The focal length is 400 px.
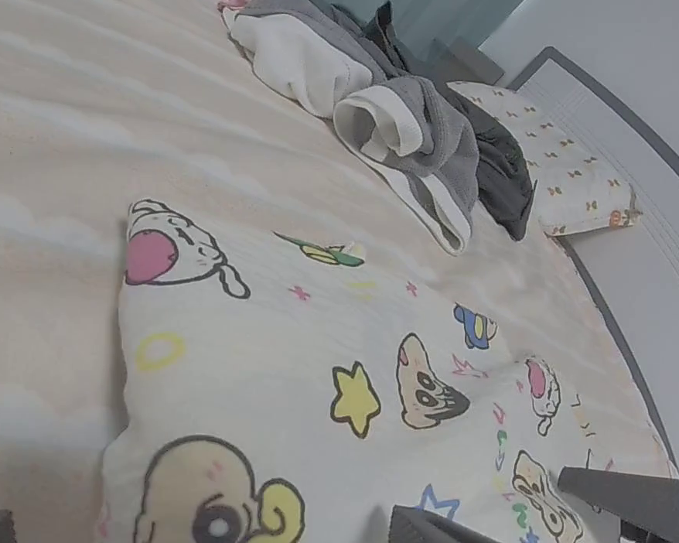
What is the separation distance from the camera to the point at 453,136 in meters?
0.400

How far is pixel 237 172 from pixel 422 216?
218mm

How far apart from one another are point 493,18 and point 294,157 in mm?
1903

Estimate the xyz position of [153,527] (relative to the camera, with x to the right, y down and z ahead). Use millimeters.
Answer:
(-32, 49, 60)

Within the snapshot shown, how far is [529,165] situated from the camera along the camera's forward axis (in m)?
1.099

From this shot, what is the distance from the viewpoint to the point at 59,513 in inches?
2.77

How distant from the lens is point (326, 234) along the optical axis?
0.830 ft

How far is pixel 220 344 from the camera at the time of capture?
0.308 feet

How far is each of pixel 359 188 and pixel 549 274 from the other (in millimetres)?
557

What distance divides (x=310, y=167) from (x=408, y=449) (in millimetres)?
228

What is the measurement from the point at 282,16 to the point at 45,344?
0.429 meters

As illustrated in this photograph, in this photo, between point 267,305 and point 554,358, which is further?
point 554,358

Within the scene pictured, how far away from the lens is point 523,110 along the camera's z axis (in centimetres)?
134.8

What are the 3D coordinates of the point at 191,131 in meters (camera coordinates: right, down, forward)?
(-0.085, -0.087, 0.228)

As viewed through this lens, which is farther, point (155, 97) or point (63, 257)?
point (155, 97)

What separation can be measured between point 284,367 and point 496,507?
9.5 cm

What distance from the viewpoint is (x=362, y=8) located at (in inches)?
59.29

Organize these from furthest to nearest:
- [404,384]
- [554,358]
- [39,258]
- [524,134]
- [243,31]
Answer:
[524,134], [554,358], [243,31], [404,384], [39,258]

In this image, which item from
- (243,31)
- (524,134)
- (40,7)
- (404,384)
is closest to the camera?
(404,384)

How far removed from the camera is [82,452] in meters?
0.084

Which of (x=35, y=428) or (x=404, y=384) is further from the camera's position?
(x=404, y=384)

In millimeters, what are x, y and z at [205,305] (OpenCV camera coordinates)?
(-34, 9, 100)

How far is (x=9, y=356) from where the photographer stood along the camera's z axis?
3.31 inches
